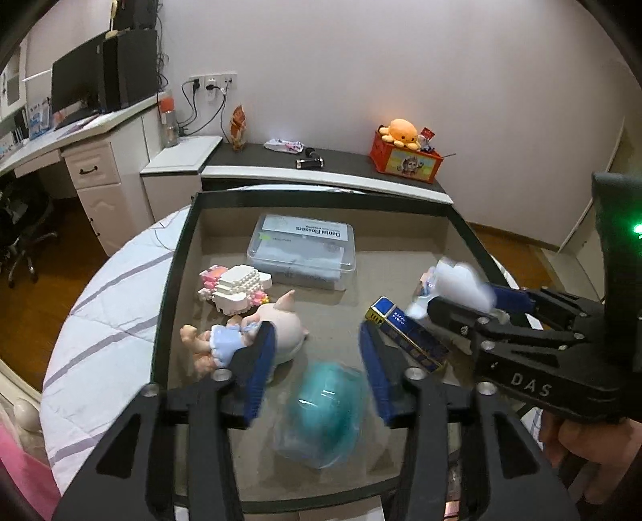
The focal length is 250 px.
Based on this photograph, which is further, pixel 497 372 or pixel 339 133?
pixel 339 133

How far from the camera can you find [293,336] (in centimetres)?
14.8

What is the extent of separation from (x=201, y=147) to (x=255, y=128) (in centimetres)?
29.6

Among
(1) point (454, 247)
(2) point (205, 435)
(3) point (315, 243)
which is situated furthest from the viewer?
(1) point (454, 247)

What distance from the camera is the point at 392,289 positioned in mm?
229

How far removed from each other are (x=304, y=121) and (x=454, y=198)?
111.3cm

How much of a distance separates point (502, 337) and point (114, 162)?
1.087 metres

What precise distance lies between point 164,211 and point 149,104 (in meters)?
0.533

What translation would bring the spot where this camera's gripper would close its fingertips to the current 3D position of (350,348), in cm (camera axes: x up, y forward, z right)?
(-3.1, 5.3, 2.8)

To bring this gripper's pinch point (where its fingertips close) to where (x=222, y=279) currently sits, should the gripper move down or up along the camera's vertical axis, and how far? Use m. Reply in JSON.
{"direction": "up", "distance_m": 0.024}

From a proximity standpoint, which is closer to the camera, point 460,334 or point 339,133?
point 460,334

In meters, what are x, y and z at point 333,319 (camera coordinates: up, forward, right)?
(-0.045, 0.198, 0.015)

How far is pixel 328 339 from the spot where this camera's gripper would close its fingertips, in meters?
0.061

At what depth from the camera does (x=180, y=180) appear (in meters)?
0.896

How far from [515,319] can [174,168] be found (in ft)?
3.716

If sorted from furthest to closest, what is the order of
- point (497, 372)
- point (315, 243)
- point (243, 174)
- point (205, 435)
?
point (243, 174) → point (315, 243) → point (497, 372) → point (205, 435)

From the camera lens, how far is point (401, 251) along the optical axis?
0.269 meters

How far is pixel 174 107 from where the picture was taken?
939 mm

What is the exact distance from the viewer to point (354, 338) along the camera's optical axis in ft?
0.621

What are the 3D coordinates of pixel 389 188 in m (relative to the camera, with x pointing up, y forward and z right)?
(0.335, 1.023, 0.327)

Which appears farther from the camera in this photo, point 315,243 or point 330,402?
point 315,243

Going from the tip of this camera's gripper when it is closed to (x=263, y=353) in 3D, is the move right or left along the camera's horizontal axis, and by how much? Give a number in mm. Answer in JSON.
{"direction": "left", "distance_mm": 20}

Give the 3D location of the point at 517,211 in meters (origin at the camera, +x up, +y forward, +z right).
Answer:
(0.445, 1.543, 1.725)

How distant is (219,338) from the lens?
13.9 cm

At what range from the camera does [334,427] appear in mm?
93

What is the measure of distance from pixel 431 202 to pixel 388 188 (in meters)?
0.829

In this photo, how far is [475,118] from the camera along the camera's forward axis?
103.2 centimetres
